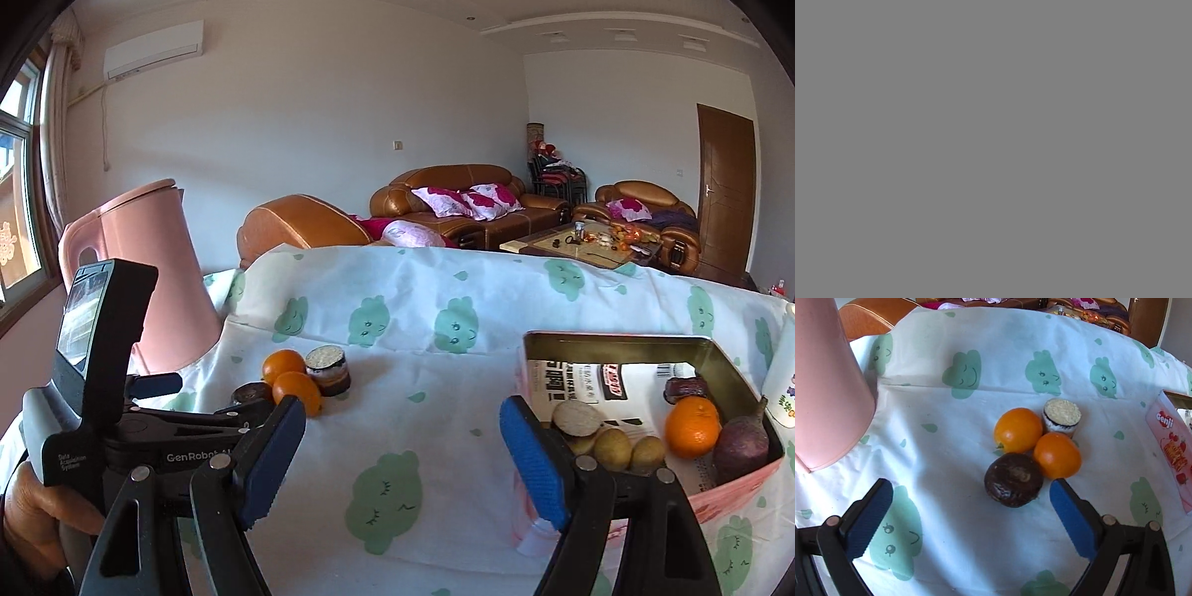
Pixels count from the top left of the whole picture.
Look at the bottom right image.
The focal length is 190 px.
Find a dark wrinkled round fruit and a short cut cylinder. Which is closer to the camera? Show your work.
Dark wrinkled round fruit: at (1013, 484), depth ≈ 11.1 cm
Short cut cylinder: at (1062, 416), depth ≈ 14.1 cm
Comparison: 11.1 < 14.1
Closer: dark wrinkled round fruit
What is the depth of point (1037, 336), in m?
0.216
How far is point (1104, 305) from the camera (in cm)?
223.8
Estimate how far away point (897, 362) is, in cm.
21.6
